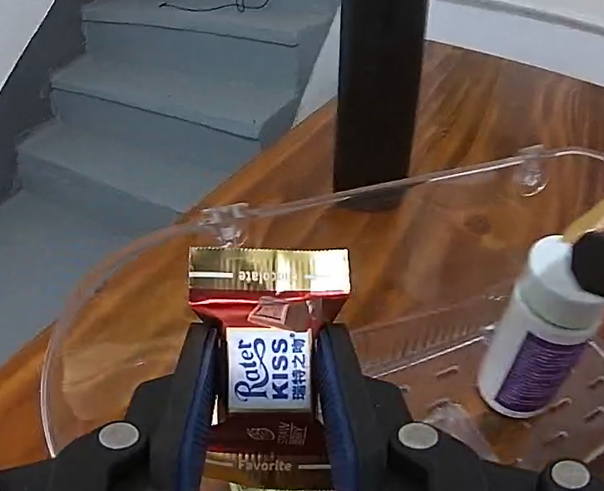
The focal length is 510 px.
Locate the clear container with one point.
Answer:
(78, 329)

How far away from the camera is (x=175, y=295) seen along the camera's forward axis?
1.106 ft

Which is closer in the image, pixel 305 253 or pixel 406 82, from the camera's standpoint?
pixel 305 253

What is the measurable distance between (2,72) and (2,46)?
0.305ft

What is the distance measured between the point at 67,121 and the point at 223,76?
64.1cm

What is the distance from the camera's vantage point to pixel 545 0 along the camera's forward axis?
1331 mm

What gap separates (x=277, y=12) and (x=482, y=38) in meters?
0.682

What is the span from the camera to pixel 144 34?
1625 mm

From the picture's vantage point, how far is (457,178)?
8.92 inches

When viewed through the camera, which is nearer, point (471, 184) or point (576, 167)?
point (471, 184)

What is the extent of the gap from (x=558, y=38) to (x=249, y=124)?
101.5cm

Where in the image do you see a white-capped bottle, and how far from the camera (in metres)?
(540, 337), 0.219 metres

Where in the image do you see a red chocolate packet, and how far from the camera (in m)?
(269, 329), 0.114 m

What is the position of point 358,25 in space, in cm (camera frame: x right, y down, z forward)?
(4.1, -15.0, 32.8)

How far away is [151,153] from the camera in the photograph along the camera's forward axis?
1.588 m

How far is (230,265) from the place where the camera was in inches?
4.81

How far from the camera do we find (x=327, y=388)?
0.100 meters

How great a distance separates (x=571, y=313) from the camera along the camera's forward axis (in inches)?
7.98

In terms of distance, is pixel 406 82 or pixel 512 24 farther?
pixel 512 24

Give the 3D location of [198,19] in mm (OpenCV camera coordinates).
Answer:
(-338, -744, 1550)
